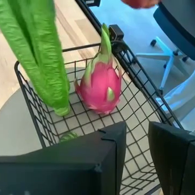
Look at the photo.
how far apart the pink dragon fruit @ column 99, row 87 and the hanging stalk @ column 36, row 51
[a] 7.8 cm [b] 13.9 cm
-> b
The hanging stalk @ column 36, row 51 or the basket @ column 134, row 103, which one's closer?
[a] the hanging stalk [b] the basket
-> a
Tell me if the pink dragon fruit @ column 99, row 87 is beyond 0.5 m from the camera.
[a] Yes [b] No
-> b
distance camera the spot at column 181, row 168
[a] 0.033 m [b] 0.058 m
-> b
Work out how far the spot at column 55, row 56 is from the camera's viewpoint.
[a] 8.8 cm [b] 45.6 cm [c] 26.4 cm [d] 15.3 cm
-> c
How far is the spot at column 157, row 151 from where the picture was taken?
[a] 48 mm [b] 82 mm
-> b
